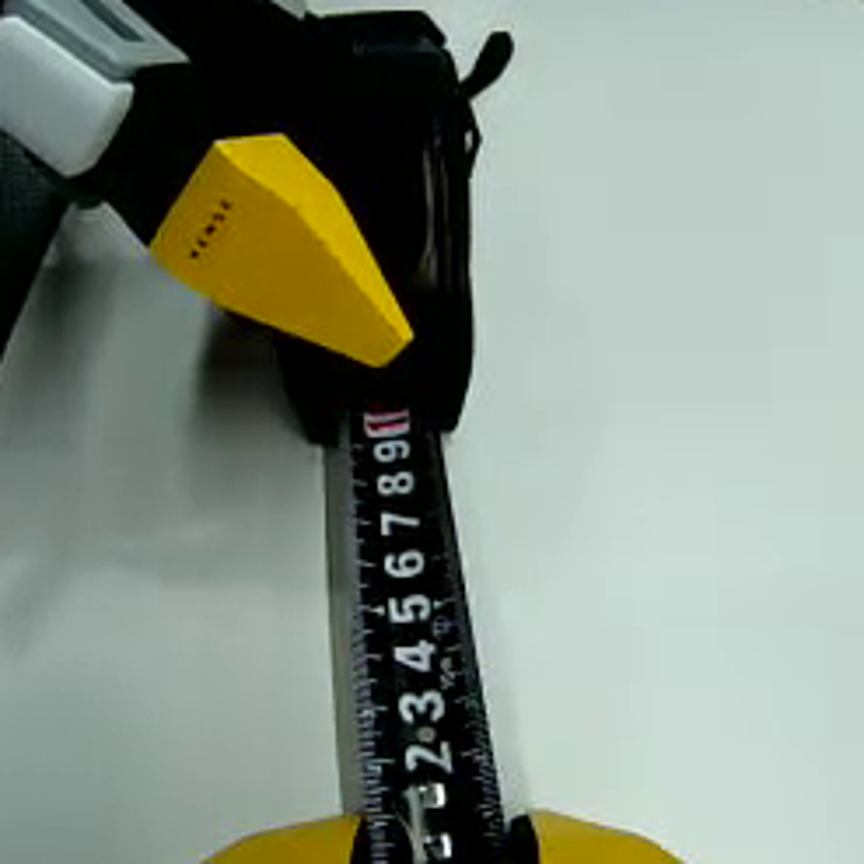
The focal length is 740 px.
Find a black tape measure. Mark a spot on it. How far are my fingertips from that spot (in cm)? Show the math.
Where the fingertips would meet: at (466, 785), depth: about 12.5 cm
Black tape measure: at (418, 683), depth: about 12.1 cm
Ahead = object depth - fingertip depth = 12.1 - 12.5 = -0.4 cm
Right of the fingertips: about -0.9 cm
Down from the fingertips: about -2.2 cm
Straight-line distance = sqrt(ahead^2 + right^2 + down^2) = sqrt((-0.4)^2 + (-0.9)^2 + (-2.2)^2) = 2.4 cm
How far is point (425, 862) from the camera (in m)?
0.10
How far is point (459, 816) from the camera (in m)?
0.11
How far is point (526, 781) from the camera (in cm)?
13.1
